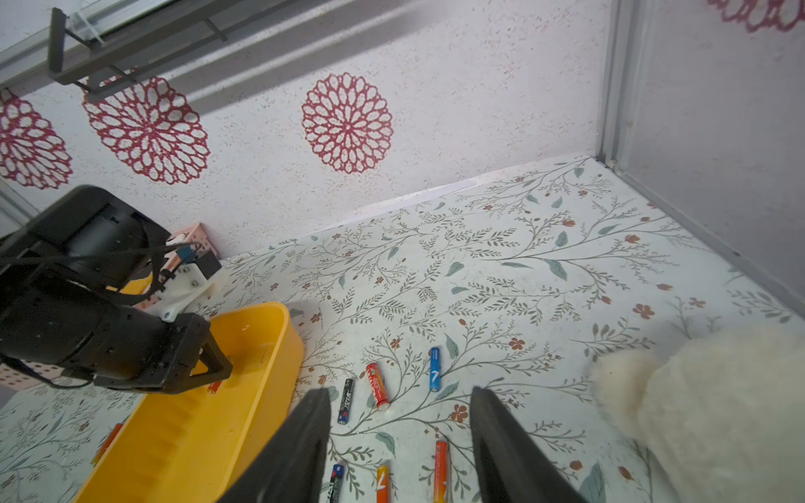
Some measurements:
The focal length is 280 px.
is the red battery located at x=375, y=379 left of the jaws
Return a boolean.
True

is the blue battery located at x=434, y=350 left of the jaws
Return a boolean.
False

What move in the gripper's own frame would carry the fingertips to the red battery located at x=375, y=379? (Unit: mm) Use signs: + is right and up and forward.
(-27, -170, 151)

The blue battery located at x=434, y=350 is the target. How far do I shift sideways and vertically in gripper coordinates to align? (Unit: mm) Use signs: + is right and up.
(38, -148)

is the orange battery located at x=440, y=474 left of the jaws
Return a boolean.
False

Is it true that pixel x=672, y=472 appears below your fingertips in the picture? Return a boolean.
True

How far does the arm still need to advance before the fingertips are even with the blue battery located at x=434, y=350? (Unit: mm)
170

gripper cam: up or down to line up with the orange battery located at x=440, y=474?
down

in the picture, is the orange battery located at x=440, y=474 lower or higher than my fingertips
Lower

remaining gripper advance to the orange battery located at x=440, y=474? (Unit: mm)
67

